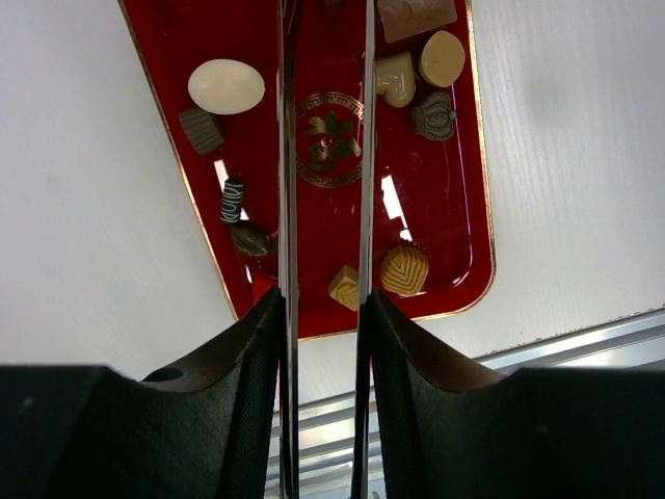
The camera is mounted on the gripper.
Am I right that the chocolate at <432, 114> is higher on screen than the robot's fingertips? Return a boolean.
True

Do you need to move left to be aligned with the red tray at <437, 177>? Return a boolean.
False

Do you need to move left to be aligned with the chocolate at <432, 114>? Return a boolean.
False

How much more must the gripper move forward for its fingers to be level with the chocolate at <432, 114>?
11.4 centimetres

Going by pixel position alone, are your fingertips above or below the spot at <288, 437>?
Above

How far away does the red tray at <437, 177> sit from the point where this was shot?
24.3 centimetres

